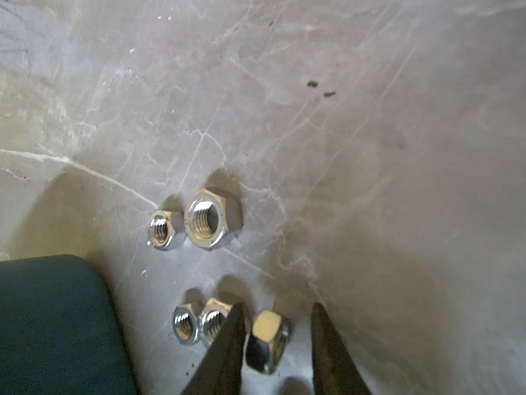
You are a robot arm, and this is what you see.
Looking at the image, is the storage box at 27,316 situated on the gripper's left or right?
Left
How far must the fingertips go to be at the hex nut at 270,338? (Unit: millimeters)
Roughly 8 mm
